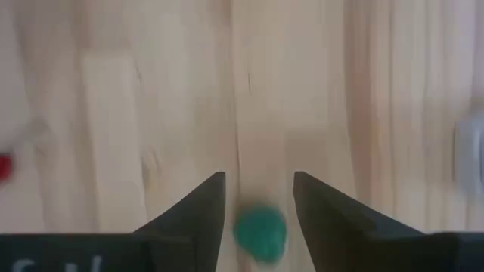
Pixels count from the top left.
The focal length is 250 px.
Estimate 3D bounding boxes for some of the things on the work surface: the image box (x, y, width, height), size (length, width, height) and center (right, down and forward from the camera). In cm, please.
1. green round object: [234, 206, 53, 58]; [5.0, 4.3, 4.4]; [1.8, 8.5, 23.2] cm

